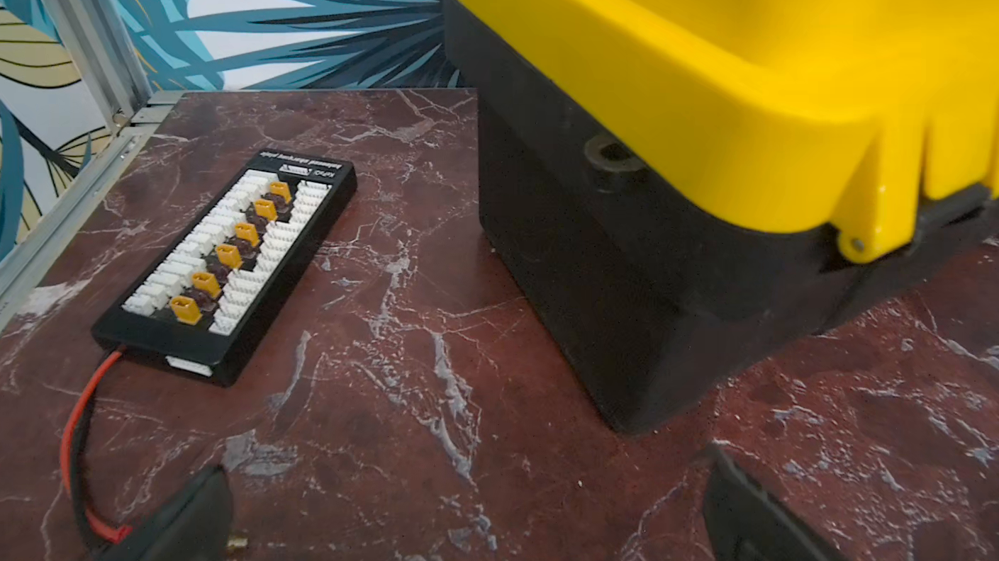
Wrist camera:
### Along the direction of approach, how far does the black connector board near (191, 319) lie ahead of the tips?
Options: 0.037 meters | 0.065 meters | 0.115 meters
0.115 meters

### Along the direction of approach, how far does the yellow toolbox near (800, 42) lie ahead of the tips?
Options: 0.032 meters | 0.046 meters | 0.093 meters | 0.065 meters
0.032 meters

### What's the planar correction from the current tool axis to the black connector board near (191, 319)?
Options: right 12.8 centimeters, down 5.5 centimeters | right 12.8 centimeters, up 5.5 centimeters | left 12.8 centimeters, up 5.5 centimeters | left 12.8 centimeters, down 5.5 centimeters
left 12.8 centimeters, down 5.5 centimeters

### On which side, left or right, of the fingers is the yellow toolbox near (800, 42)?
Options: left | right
right

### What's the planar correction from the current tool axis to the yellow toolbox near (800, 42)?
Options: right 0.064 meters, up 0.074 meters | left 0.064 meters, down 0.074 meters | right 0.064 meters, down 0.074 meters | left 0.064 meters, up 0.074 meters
right 0.064 meters, up 0.074 meters

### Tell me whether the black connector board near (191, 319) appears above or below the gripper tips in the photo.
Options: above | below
above

